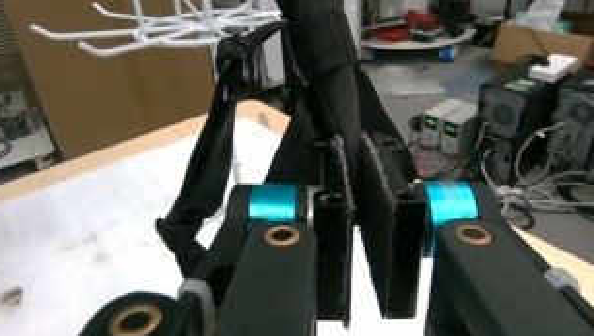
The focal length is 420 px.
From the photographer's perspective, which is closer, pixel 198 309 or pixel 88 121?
pixel 198 309

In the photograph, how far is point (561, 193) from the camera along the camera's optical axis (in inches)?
58.16

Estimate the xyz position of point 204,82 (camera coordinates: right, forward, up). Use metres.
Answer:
(-0.455, 2.092, 0.425)

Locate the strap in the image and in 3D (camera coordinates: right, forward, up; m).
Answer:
[313,12], at (0.004, 0.105, 0.039)

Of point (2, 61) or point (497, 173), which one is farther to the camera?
point (2, 61)

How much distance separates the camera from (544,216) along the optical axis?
4.561 feet

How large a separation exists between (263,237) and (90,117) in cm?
202.7

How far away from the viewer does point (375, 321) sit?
318 mm

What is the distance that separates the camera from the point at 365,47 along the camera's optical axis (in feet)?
9.803

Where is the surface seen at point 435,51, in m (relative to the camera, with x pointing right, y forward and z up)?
(1.003, 2.987, 0.841)

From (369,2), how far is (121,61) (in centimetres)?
198.8

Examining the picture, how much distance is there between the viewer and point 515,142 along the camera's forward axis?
1452 millimetres

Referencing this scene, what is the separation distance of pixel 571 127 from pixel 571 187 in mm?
217

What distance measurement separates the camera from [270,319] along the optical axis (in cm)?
5.4

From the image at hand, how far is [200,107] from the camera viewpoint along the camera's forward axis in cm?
213.3

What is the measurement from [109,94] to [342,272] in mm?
1999

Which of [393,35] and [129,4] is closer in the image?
[129,4]

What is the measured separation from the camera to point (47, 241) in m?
0.431
